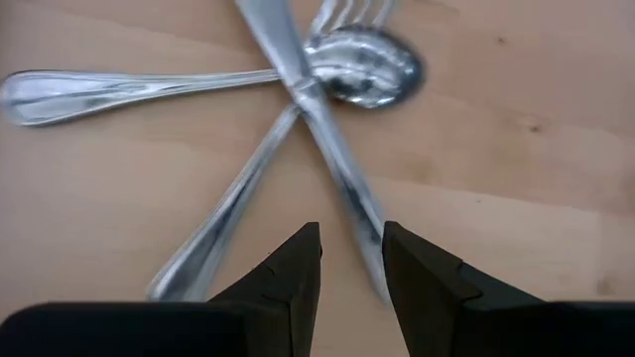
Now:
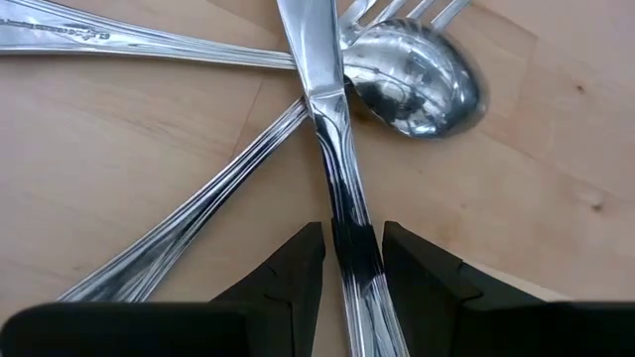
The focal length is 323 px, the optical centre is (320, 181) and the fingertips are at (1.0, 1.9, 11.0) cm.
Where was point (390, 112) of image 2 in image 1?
[355, 94]
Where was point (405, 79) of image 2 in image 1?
[360, 68]
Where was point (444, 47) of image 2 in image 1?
[385, 38]
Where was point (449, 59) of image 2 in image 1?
[391, 45]
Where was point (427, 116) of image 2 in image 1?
[384, 91]
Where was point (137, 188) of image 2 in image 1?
[194, 185]
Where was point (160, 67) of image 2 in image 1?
[189, 99]
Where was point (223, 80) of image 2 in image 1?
[235, 98]
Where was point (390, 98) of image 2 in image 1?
[353, 84]
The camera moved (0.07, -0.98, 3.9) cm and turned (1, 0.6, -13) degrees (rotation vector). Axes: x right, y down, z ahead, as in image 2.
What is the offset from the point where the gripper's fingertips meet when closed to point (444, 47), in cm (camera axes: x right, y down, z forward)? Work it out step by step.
Match in image 1: (385, 38)
Lens distortion: small
Without the rotation = (385, 38) rotated by (-1, -0.6, 13) degrees = (411, 63)
Shift in x = 411 - 444 = -33 px
Pixels from centre = 411 - 320 = 91 px
Depth = (focal length * move right - pixels from centre * move ahead) / shift = (323 * 0.07 - 91 * 3.9) / (-33) = (22.61 - 354.9) / (-33) = -332.29 / (-33) = 10.1 cm
Right of the camera = (x - centre x) * depth / focal length = (444 - 320) * 10.1 / 323 = 3.9 cm
Down from the camera = (y - centre y) * depth / focal length = (47 - 181) * 10.1 / 323 = -4.2 cm
From the fingertips = (right, down, depth) - fingertips = (3.9, -4.2, 10.1) - (1.0, 1.9, 11.0) = (2.9, -6.1, -0.9) cm
Would closing now pinch that exact spot? no
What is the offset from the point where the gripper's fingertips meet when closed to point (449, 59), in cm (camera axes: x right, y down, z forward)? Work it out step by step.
Match in image 1: (391, 45)
Lens distortion: small
Without the rotation = (391, 45) rotated by (-1, -0.6, 13) degrees = (415, 71)
Shift in x = 415 - 449 = -34 px
Pixels from centre = 415 - 320 = 95 px
Depth = (focal length * move right - pixels from centre * move ahead) / shift = (323 * 0.07 - 95 * 3.9) / (-34) = (22.61 - 370.5) / (-34) = -347.89 / (-34) = 10.2 cm
Right of the camera = (x - centre x) * depth / focal length = (449 - 320) * 10.2 / 323 = 4.1 cm
Down from the camera = (y - centre y) * depth / focal length = (59 - 181) * 10.2 / 323 = -3.9 cm
From the fingertips = (right, down, depth) - fingertips = (4.1, -3.9, 10.2) - (1.0, 1.9, 11.0) = (3.1, -5.8, -0.8) cm
Would closing now pinch that exact spot? no
